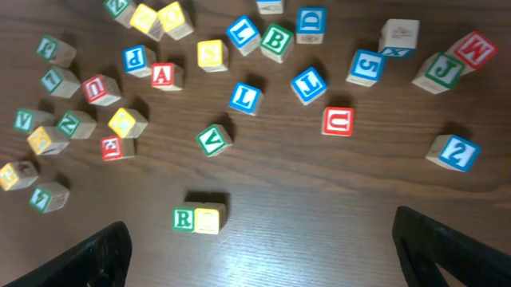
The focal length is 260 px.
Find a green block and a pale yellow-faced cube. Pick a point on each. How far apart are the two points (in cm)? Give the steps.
Green block: at (277, 38), depth ≈ 29.7 cm
Pale yellow-faced cube: at (128, 123), depth ≈ 33.3 cm
Gap in the image plane ≈ 21.1 cm
Depth gap = 33.3 - 29.7 = 3.6 cm
Distance = √(gap in the image plane² + depth gap²) = √(21.1² + 3.6²) = 21.4 cm
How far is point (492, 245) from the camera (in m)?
0.283
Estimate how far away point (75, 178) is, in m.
0.383
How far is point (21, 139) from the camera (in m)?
0.400
